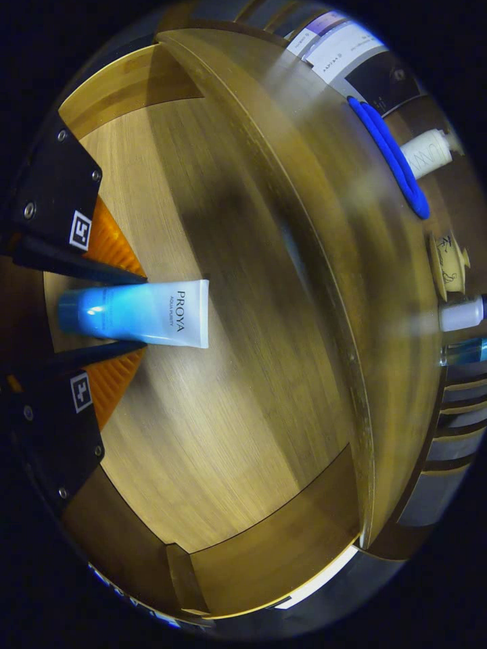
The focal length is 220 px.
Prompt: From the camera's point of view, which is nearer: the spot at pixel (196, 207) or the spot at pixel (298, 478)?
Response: The spot at pixel (196, 207).

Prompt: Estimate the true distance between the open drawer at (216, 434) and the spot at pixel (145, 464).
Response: About 2.7 in.

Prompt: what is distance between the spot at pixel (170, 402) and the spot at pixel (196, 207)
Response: About 5.7 in.

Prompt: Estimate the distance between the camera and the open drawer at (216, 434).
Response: About 5.8 in.

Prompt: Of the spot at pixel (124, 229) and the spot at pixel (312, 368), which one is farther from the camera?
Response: The spot at pixel (312, 368).

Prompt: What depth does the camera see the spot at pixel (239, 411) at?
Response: About 6.1 in.

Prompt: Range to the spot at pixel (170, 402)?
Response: About 5.4 in.

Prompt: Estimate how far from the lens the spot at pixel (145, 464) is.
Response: About 4.9 in.

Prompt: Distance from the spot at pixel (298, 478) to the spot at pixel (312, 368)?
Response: About 4.5 in.

